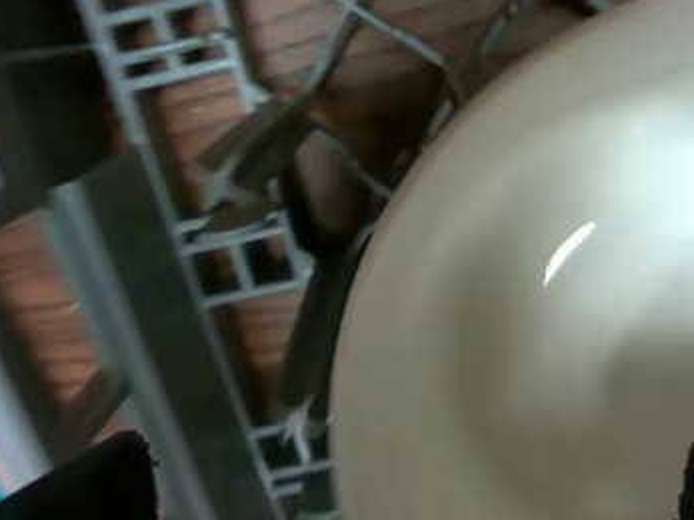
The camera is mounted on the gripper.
Q1. Tell me the depth offset from pixel [71, 191] to pixel [411, 19]. Give it in millimetres. Reply in plain English.
A1. 26 millimeters behind.

Q2. depth from camera for pixel [377, 199]
Give it in millimetres. Reply in plain English.
A2. It's roughly 209 millimeters from the lens.

Q3. Quick one: depth of pixel [161, 463]? Give it in millimetres. Reply in plain English.
A3. 185 millimeters or so.

Q4. From where the camera is, is pixel [135, 323] the more distant one compared to pixel [13, 253]?
A4. no

